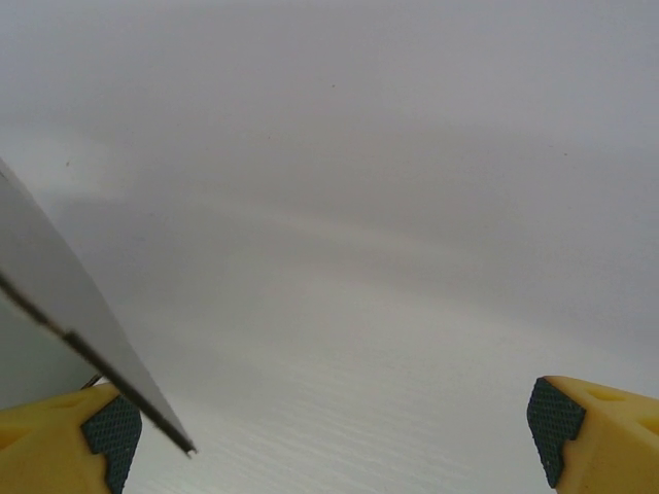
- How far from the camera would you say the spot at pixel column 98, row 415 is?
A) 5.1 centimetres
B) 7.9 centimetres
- B
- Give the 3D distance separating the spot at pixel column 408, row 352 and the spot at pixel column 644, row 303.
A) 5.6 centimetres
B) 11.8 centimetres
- B
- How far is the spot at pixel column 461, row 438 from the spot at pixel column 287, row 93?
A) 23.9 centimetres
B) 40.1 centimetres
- A
